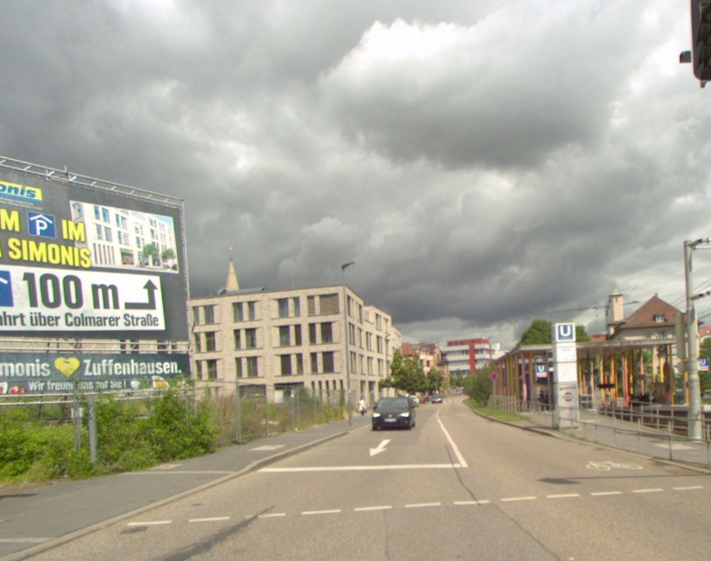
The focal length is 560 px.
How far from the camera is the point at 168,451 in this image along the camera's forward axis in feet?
44.3

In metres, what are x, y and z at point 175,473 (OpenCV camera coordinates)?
(-3.81, 4.19, 12.24)

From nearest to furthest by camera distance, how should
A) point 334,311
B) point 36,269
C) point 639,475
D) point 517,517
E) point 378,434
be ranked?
point 517,517, point 639,475, point 36,269, point 378,434, point 334,311

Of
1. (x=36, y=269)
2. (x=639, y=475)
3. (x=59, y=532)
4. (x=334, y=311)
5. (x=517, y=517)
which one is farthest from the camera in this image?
(x=334, y=311)

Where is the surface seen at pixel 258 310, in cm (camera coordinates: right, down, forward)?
(-1100, 406, 7029)

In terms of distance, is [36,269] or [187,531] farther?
[36,269]

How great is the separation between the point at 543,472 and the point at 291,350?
58380mm

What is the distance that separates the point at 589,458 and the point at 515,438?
20.9 ft

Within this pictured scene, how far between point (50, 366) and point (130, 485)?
18.5ft

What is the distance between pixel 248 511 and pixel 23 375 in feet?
30.4

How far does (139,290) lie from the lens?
17142mm

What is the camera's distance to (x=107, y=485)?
11.1 metres

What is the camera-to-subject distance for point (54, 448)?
11861 millimetres

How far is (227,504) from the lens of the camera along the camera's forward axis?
351 inches

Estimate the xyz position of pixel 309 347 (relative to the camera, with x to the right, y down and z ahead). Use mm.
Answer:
(-5006, 7982, 67140)

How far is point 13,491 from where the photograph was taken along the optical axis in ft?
35.4

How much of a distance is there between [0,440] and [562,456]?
12293mm

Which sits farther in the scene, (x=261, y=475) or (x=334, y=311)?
(x=334, y=311)

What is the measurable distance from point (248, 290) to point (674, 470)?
6501 centimetres

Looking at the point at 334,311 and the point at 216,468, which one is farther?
the point at 334,311

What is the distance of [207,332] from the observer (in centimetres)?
7241

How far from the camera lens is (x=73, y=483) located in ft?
36.7

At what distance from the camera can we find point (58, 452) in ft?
38.9
